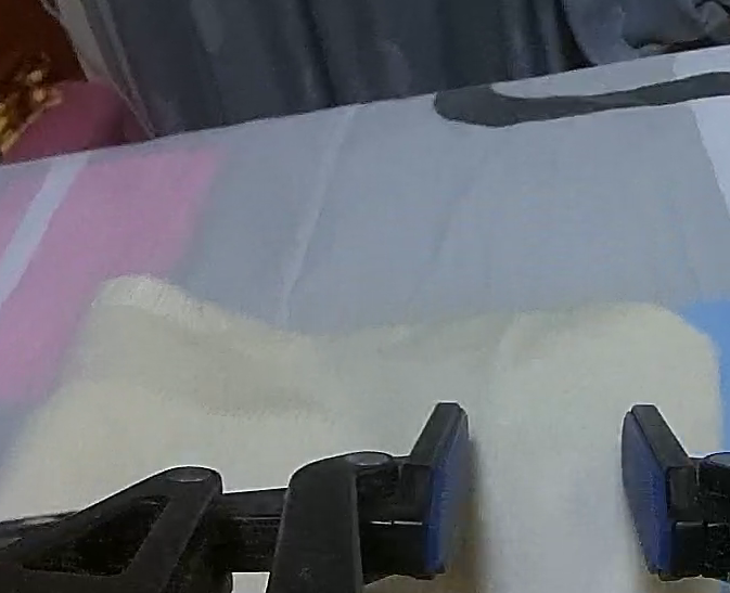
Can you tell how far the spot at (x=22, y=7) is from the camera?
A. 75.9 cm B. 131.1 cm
B
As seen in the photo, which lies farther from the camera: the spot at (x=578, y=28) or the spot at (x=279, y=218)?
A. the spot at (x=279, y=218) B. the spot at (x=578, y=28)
B
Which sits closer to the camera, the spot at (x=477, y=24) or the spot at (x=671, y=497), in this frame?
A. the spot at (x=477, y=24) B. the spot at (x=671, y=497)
B
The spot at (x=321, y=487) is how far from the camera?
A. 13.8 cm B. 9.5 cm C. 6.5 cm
B
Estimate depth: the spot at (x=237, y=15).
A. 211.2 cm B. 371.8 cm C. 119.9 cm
C
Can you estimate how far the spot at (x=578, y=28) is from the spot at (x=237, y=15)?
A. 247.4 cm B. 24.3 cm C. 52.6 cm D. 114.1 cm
C
